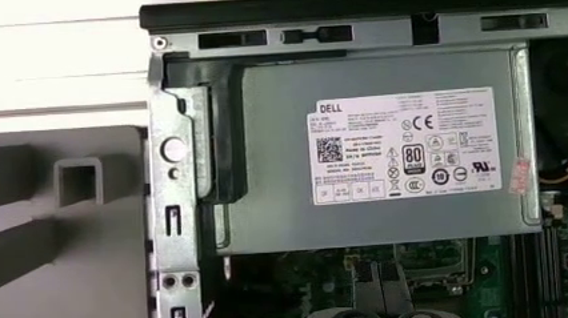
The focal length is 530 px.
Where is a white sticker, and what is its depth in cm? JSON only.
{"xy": [412, 144], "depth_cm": 21.6}
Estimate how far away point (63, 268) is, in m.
0.360
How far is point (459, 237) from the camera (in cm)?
21.5
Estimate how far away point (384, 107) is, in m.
0.217
